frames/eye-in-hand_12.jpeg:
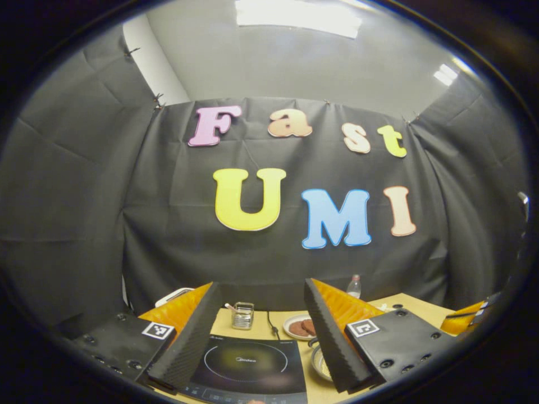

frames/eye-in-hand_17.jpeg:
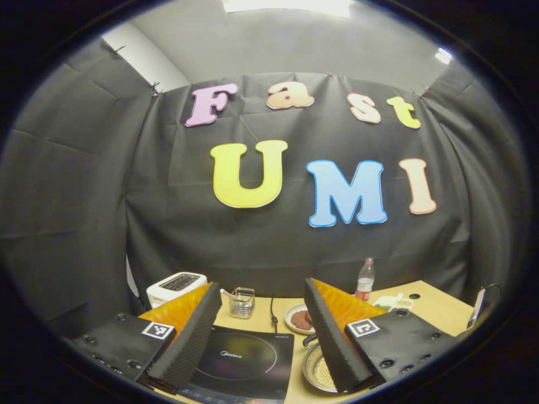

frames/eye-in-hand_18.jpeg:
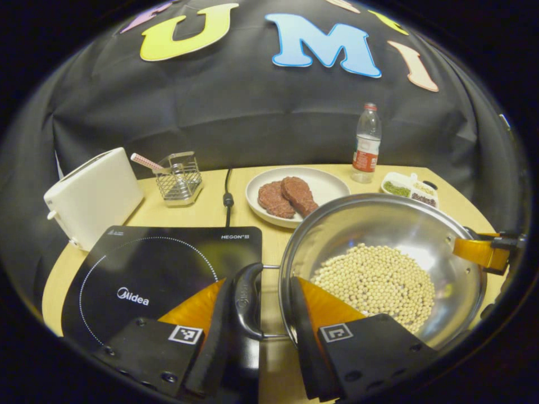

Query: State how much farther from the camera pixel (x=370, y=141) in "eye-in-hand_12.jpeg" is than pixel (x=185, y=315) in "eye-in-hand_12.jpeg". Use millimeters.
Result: Behind pixel (x=185, y=315) in "eye-in-hand_12.jpeg", at a greater camera distance, sits pixel (x=370, y=141) in "eye-in-hand_12.jpeg", by 900 mm.
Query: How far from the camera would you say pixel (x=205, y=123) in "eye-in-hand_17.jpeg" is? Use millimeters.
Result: Relative to the camera, pixel (x=205, y=123) in "eye-in-hand_17.jpeg" sits at a depth of 831 mm.
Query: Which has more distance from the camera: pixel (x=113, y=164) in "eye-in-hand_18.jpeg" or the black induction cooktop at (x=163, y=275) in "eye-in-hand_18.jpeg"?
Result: Given the black induction cooktop at (x=163, y=275) in "eye-in-hand_18.jpeg" and pixel (x=113, y=164) in "eye-in-hand_18.jpeg", the farther one from the lens is pixel (x=113, y=164) in "eye-in-hand_18.jpeg".
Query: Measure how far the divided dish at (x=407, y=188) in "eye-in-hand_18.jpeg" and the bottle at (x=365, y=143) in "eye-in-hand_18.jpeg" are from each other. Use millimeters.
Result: distance from the divided dish at (x=407, y=188) in "eye-in-hand_18.jpeg" to the bottle at (x=365, y=143) in "eye-in-hand_18.jpeg" is roughly 169 mm
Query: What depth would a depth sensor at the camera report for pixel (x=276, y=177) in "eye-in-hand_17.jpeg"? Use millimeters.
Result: The range from the camera to pixel (x=276, y=177) in "eye-in-hand_17.jpeg" is 746 mm.
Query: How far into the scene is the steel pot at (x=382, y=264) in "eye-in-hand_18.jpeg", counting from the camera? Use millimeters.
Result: Seen from the camera, the steel pot at (x=382, y=264) in "eye-in-hand_18.jpeg" lies at a depth of 199 mm.
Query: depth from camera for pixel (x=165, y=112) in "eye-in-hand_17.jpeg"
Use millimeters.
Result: Along the camera's viewing axis, pixel (x=165, y=112) in "eye-in-hand_17.jpeg" is 887 mm out.
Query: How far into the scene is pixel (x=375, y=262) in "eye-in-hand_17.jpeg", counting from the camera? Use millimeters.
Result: The range from the camera to pixel (x=375, y=262) in "eye-in-hand_17.jpeg" is 642 mm.
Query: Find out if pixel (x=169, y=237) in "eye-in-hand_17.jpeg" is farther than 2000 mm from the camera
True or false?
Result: false
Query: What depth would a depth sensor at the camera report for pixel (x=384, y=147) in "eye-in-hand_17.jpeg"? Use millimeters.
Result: Pixel (x=384, y=147) in "eye-in-hand_17.jpeg" is at a depth of 732 mm.
